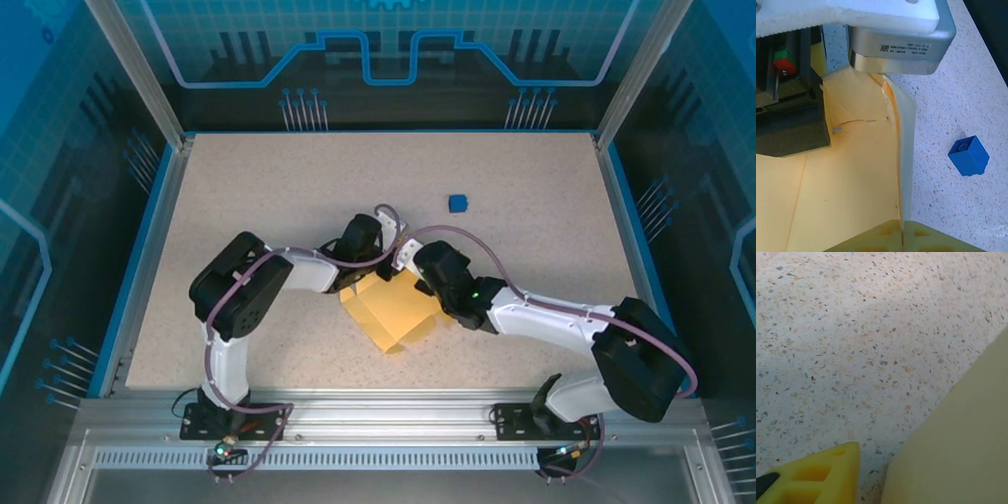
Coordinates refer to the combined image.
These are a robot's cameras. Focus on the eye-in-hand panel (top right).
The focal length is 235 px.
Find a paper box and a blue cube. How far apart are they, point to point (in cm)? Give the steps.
Paper box: pixel (857, 179), depth ≈ 13.3 cm
Blue cube: pixel (968, 155), depth ≈ 28.7 cm
Gap in the image plane ≈ 10.8 cm
Depth gap = 28.7 - 13.3 = 15.4 cm
Total distance = sqrt(gap in the image plane^2 + depth gap^2) = sqrt(10.8^2 + 15.4^2) = 18.8 cm
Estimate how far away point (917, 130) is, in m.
0.279
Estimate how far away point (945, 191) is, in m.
0.287
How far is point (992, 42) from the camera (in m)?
0.475
